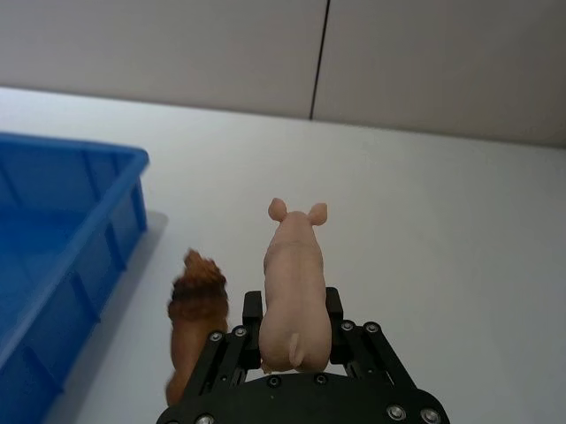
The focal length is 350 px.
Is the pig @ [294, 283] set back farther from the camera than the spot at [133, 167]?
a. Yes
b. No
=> b
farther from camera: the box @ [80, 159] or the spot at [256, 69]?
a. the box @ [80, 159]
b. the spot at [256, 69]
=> b
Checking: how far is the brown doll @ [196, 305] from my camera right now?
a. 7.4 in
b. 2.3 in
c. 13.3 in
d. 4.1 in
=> a
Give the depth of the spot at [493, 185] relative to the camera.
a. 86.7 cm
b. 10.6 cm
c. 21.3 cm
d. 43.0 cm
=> d
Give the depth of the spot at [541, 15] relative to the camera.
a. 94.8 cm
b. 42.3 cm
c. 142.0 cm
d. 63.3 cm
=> b
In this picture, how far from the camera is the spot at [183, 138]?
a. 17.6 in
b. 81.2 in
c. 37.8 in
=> a
